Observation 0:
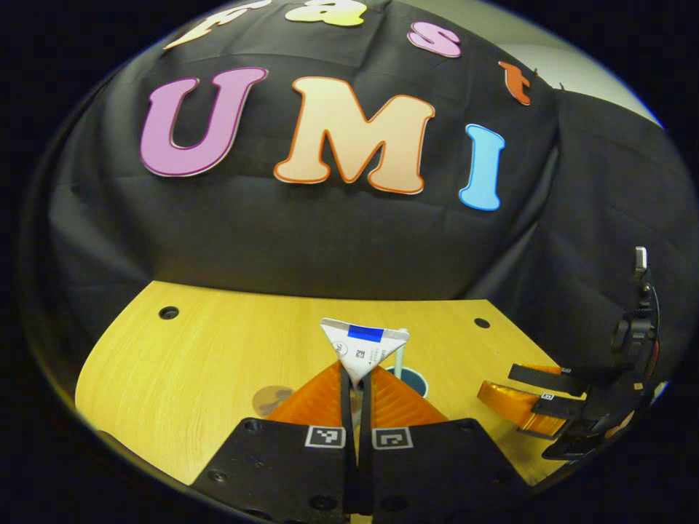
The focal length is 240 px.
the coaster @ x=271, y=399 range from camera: 29 cm.
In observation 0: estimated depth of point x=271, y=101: 36 cm.
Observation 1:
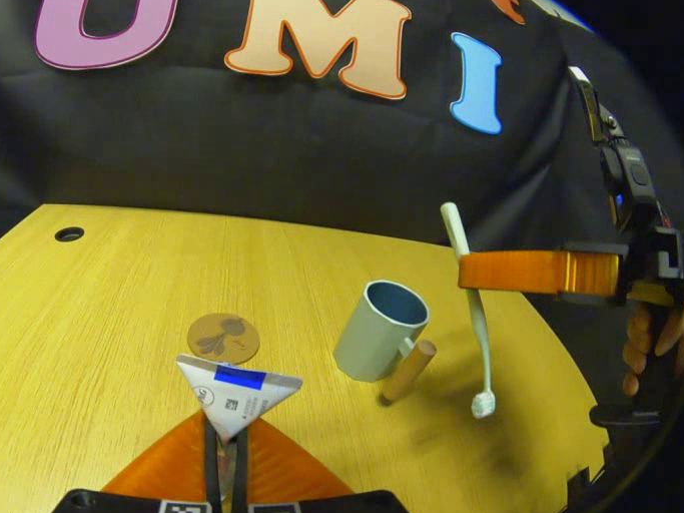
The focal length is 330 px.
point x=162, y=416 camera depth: 21 cm.
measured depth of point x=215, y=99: 46 cm.
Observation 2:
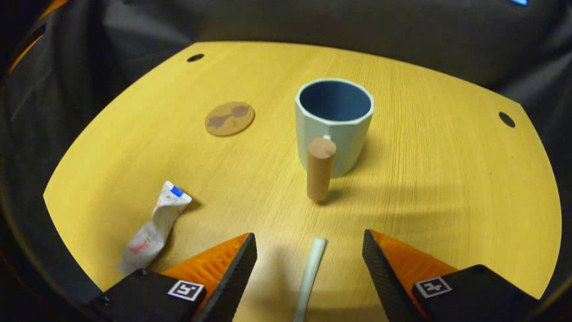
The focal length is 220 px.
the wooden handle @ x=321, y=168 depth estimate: 16 cm.
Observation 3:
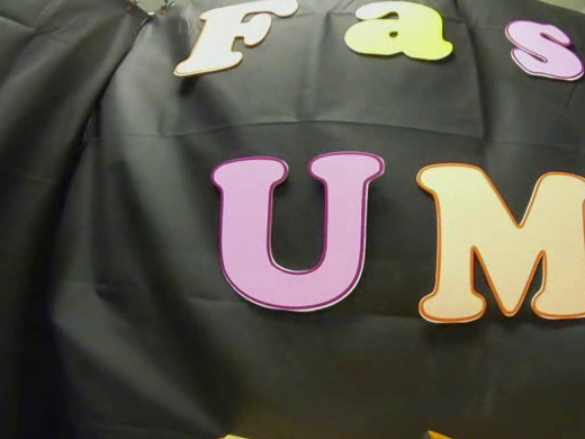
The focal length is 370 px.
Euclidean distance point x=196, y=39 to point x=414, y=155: 67 cm.
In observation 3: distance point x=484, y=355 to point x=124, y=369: 68 cm.
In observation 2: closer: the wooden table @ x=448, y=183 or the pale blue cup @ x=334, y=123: The pale blue cup.
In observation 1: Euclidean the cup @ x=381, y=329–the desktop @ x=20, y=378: 36 cm.
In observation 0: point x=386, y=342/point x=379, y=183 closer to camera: Point x=386, y=342.
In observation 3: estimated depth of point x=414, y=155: 60 cm.
